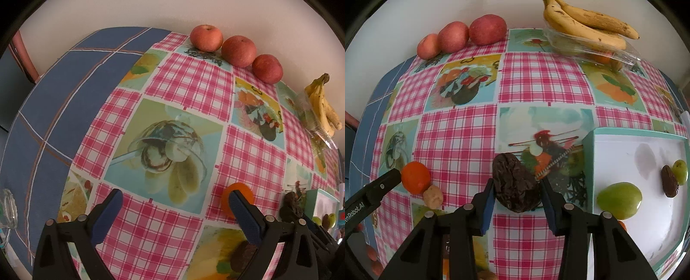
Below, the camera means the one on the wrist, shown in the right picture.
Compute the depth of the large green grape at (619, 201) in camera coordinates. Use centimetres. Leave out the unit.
8.6
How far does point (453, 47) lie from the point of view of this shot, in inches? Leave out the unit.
7.6
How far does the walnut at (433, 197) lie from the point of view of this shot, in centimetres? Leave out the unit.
11.2
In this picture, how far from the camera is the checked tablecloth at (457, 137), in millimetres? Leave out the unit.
149
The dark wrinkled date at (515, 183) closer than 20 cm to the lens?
Yep.
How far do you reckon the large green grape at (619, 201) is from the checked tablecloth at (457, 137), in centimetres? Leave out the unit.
18.6
